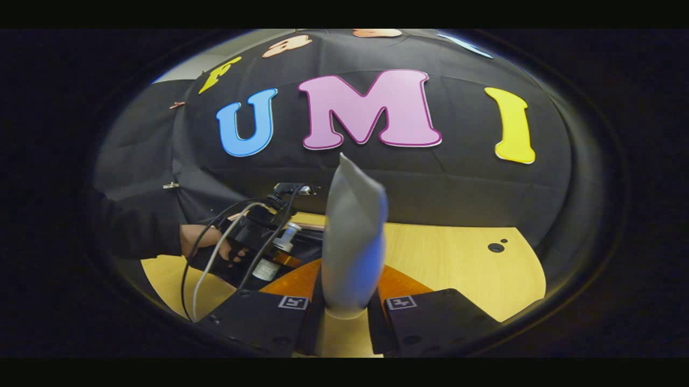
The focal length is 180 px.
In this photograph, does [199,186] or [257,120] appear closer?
[257,120]

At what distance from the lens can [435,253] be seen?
383 mm

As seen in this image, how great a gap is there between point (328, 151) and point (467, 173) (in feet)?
1.316

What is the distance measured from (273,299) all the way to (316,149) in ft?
1.530

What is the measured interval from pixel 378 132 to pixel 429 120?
0.142 meters

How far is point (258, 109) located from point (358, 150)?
403 millimetres

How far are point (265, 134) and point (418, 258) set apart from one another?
0.633 m

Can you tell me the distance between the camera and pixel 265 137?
1.652 ft

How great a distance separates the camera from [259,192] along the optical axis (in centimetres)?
64.5

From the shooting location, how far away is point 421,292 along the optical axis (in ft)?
0.259

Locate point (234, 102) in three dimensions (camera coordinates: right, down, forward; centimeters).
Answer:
(-44.7, -44.2, 47.6)

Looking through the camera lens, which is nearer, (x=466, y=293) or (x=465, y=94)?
(x=466, y=293)

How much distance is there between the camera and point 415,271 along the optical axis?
33.5 centimetres

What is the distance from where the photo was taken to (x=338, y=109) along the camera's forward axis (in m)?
0.405

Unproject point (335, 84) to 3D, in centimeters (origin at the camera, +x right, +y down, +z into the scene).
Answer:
(-2.6, -36.0, 37.6)

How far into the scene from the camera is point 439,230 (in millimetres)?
480

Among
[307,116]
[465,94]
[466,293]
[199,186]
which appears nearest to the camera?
[466,293]

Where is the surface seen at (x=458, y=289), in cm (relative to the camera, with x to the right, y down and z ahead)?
(24.2, 22.3, 25.2)

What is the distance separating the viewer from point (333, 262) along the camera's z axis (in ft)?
0.251

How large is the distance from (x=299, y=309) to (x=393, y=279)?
67mm

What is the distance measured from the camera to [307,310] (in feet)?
0.202

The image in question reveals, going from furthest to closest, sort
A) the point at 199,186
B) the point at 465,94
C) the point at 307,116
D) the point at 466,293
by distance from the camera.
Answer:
the point at 199,186 > the point at 307,116 > the point at 465,94 > the point at 466,293

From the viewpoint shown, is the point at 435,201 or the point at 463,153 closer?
the point at 463,153
